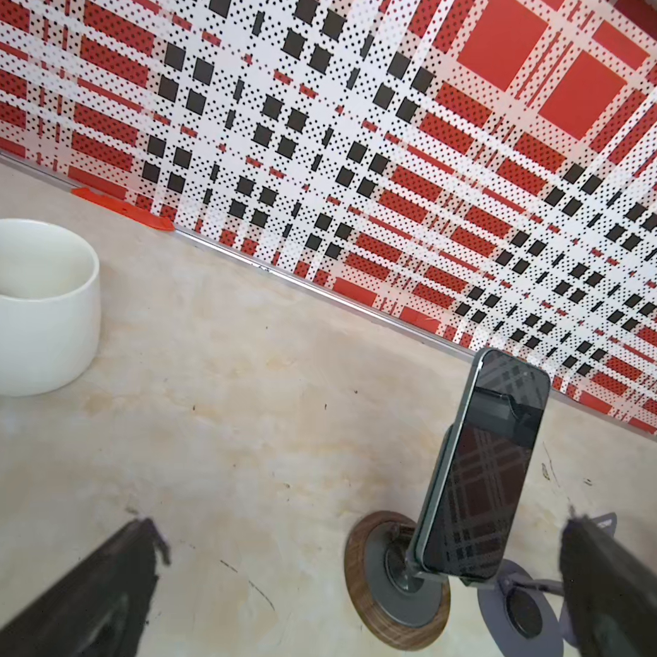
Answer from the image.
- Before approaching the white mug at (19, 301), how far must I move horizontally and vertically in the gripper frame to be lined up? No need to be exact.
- It's 20cm left and 3cm down in the gripper's frame.
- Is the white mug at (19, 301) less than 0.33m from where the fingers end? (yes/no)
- yes
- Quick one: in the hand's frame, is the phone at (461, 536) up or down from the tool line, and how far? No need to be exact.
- The up/down offset of the phone at (461, 536) from the tool axis, in the gripper frame, is 17cm down.
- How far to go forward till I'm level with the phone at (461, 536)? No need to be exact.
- Around 13cm forward.
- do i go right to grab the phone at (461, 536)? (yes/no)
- yes
